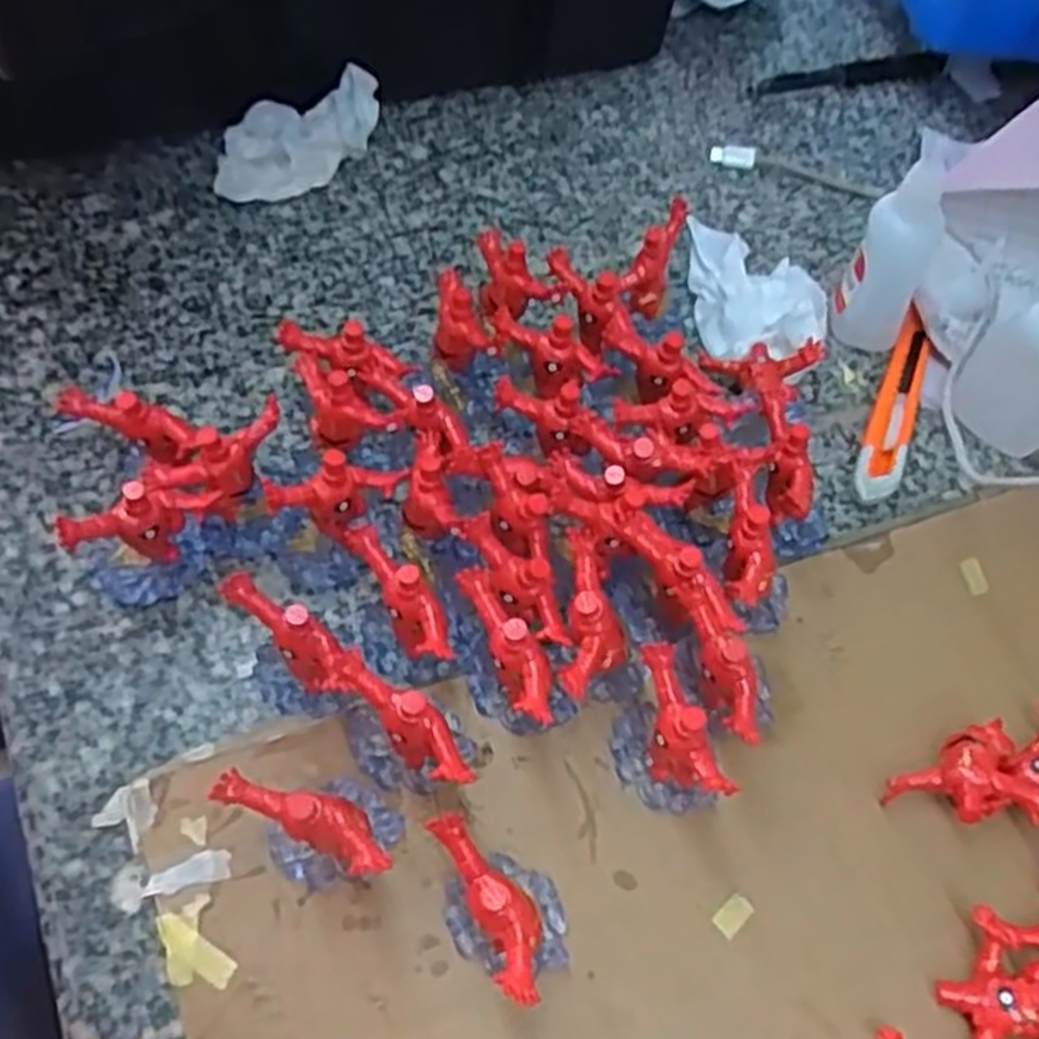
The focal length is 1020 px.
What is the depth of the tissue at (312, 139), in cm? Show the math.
Edge pixels: (214, 180), (379, 110)
Real size ~ 8.2 cm
Size in the image = sqrt((379 - 214)**2 + (180 - 110)**2) = 179 px
Depth = focal length * real size / size in the image = 1020 * 8.2 / 179 = 46.7 cm
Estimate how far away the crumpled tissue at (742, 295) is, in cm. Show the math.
Edge pixels: (737, 234), (737, 360)
Real size ~ 5.5 cm
Size in the image = 360 - 234 = 126 px
Depth = focal length * real size / size in the image = 1020 * 5.5 / 126 = 44.5 cm
